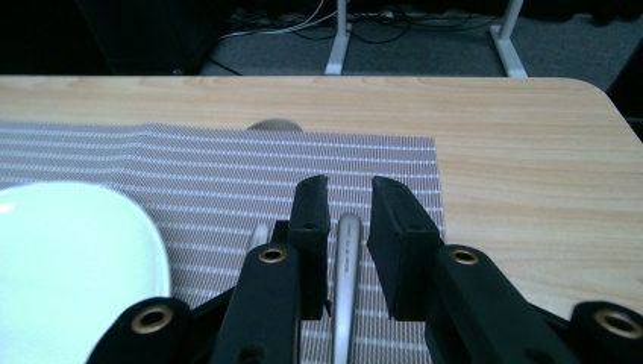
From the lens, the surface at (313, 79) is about 0.294 metres away.
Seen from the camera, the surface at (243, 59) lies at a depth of 1.565 metres.
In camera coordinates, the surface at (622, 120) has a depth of 0.232 metres.
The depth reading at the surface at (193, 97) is 0.290 metres.
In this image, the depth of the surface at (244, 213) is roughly 0.203 metres.
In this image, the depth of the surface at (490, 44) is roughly 1.478 metres.
